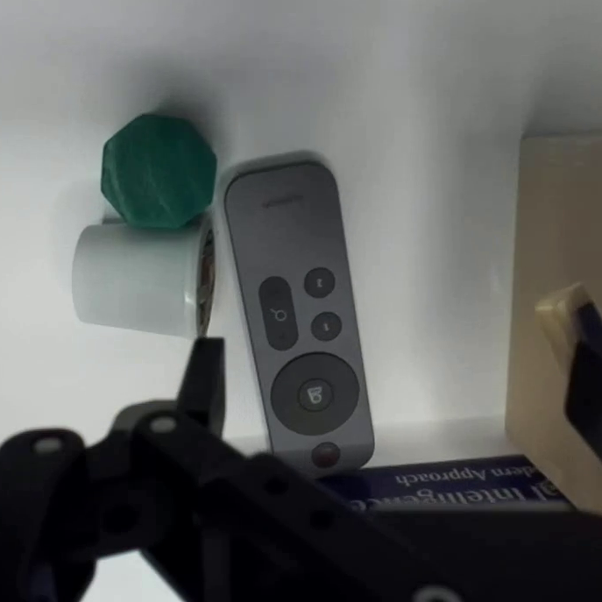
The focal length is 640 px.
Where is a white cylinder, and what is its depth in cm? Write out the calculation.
Location: (137, 277)
Edge pixels: (132, 329), (141, 229)
Size in the image = sqrt((141 - 132)^2 + (329 - 229)^2) = 100 px
Physical size: about 3.7 cm
Depth = focal length * physical size / size in the image = 640 * 3.7 / 100 = 23.7 cm
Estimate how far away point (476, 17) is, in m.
0.257
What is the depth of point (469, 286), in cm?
28.7
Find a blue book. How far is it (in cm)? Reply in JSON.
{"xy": [451, 483], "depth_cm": 28.7}
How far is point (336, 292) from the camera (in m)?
0.273
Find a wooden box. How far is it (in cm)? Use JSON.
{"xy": [584, 224], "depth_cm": 23.3}
